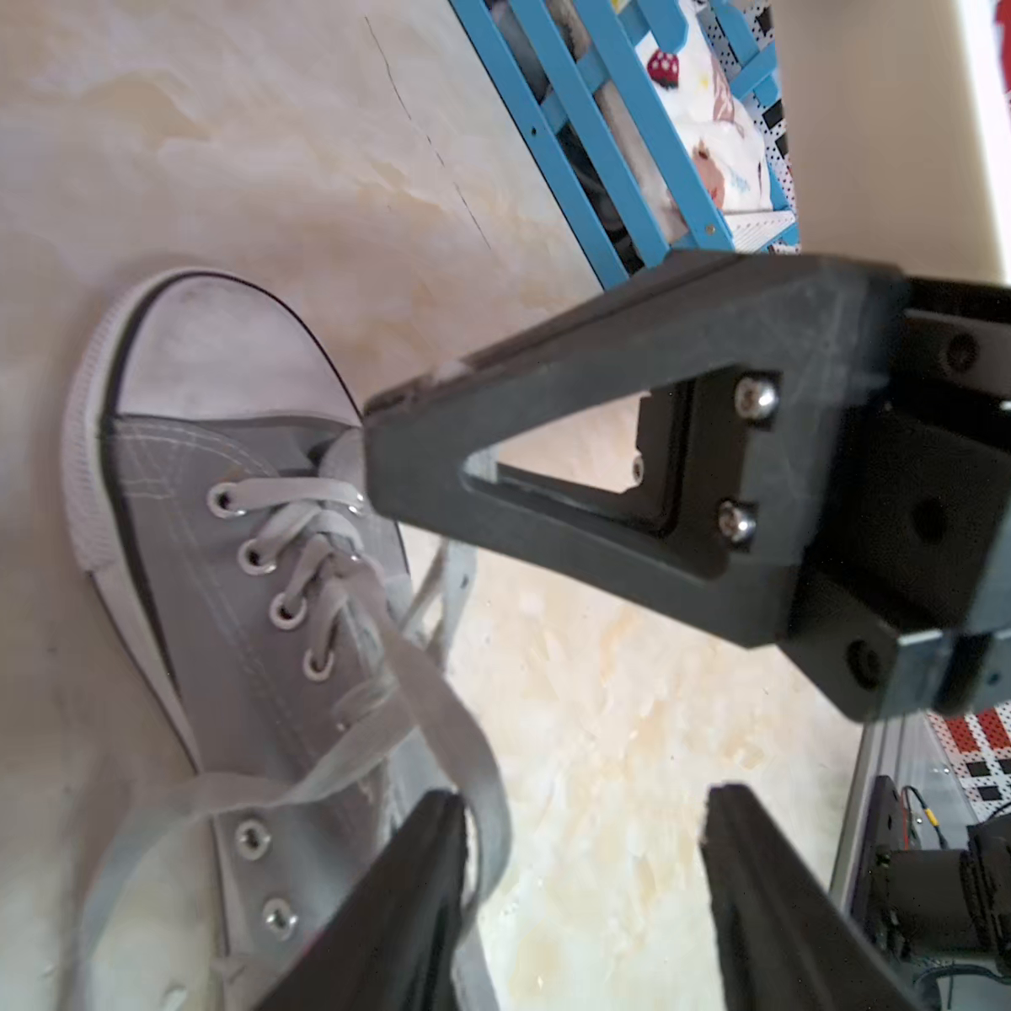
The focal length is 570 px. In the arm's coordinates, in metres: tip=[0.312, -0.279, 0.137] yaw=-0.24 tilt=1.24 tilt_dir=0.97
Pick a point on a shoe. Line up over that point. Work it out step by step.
Shoe: at (238, 553)
Where the gripper would land: (279, 867)
Gap right in the image ≈ -0.047 m
Gap up in the image ≈ 0.062 m
Image right, in the arm's axes = (cos(yaw), sin(yaw)) = (cos(-0.24), sin(-0.24)) = (0.971, -0.238)
Image up, in the arm's axes = (-sin(yaw), cos(yaw)) = (0.238, 0.971)
Move = gap right × image right + gap up × image up = -0.047 × (0.971, -0.238) + 0.062 × (0.238, 0.971) = (-0.031, 0.071) m
Goal = tip + move = (0.312, -0.279) + (-0.031, 0.071) = (0.281, -0.208) m
Distance to move = √((-0.031)² + 0.071²) = 0.077 m
Already lined up (within 0.02 m)? 0.077 ≥ 0.02, so no
